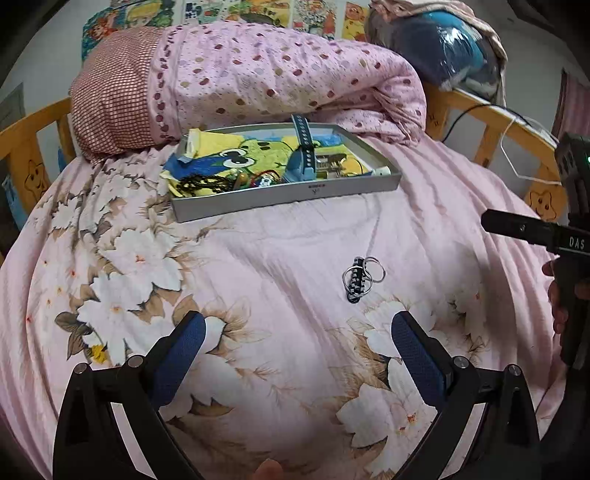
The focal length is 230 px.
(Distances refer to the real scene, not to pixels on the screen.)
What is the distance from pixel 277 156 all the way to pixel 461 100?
56.1 cm

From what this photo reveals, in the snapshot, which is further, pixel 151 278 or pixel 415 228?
pixel 415 228

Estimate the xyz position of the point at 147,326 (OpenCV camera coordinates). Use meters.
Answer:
(-0.122, 0.064, 0.149)

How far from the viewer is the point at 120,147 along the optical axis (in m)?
0.361

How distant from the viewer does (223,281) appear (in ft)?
0.636

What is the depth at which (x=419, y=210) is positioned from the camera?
11.88 inches

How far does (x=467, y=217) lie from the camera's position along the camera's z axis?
0.296 m

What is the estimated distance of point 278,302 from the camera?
186mm

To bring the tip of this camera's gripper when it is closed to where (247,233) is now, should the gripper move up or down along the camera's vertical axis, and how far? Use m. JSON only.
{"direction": "up", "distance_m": 0.051}

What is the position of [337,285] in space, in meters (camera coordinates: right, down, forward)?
(0.038, 0.034, 0.206)

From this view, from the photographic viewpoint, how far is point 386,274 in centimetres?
22.0

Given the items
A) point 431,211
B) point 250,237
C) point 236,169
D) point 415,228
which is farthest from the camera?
point 236,169

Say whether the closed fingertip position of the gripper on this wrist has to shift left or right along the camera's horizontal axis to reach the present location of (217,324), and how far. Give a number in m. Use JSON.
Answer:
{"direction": "left", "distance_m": 0.062}

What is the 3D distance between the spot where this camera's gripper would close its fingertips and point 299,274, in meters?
0.079

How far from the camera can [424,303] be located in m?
0.194

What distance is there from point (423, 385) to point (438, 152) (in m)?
0.593

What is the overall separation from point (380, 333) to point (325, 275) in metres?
0.074

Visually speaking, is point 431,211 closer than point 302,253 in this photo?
No

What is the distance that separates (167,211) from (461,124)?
725 millimetres

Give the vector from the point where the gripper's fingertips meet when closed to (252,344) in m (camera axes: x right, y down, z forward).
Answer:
(-0.033, 0.036, 0.026)

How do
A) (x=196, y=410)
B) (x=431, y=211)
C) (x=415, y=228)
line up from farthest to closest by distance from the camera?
1. (x=431, y=211)
2. (x=415, y=228)
3. (x=196, y=410)

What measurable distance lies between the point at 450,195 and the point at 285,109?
0.373 meters

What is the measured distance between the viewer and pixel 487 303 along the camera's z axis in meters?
0.188

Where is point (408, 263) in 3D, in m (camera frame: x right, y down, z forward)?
(0.125, 0.016, 0.231)

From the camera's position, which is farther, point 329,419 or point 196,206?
point 196,206

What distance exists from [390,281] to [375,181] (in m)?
0.168

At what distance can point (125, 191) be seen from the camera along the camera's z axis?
28.7 centimetres
